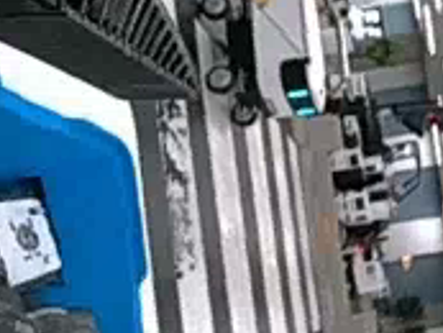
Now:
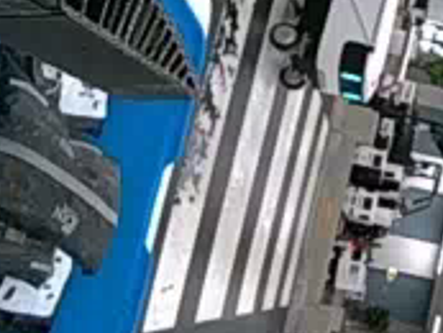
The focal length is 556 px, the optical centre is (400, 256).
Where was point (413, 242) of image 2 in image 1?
[416, 223]
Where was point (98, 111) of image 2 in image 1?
[51, 263]
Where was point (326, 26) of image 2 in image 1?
[256, 54]
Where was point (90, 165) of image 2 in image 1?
[57, 331]
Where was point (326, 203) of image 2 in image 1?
[321, 219]
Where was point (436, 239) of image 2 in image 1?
[437, 212]
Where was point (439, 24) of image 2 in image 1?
[363, 7]
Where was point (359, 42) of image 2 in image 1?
[293, 58]
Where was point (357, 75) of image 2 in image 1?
[303, 90]
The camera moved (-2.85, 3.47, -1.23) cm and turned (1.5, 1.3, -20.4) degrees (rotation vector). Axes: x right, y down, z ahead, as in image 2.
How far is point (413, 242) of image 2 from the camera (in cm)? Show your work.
In image 1: (416, 223)
Lens distortion: small
Without the rotation = (416, 223) rotated by (-1.5, -1.3, 20.4) degrees = (412, 243)
Parallax in x = 412 − 413 = -1 px, too small to triangulate
Depth by eye ≈ 1298.9 cm
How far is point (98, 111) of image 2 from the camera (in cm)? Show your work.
In image 1: (51, 263)
Lens distortion: small
Without the rotation = (51, 263) rotated by (-1.5, -1.3, 20.4) degrees = (51, 152)
Parallax in x = 51 − 98 = -47 px
Pixels from centre = 51 − 400 = -349 px
Depth = (focal length × move right − pixels from centre × move ahead) ÷ parallax = (556 × (-2.85) − (-349) × (-1.23)) ÷ (-47) = (-1584.6 − 429.27) ÷ (-47) = -2013.87 ÷ (-47) = 42.8 cm
